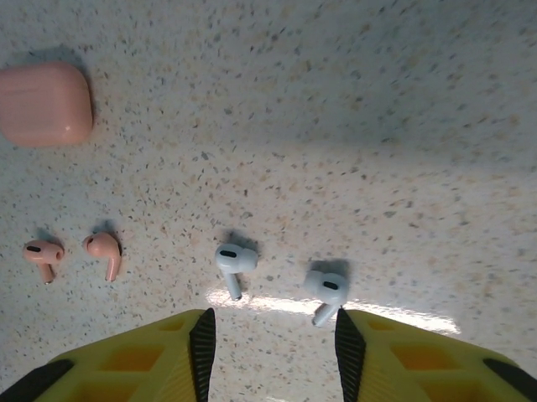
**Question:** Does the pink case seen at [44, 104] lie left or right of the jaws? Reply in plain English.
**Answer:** I'd say left.

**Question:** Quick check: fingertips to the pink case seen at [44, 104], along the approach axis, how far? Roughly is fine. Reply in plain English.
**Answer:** Approx. 11 cm.

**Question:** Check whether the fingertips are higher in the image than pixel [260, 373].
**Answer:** Yes.

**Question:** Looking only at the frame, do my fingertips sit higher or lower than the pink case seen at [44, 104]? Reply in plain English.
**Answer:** In the frame, the fingertips appear lower than the pink case seen at [44, 104].

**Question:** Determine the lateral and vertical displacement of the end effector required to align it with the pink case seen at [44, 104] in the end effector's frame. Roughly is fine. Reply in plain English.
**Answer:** It's 12 cm left and 4 cm up.

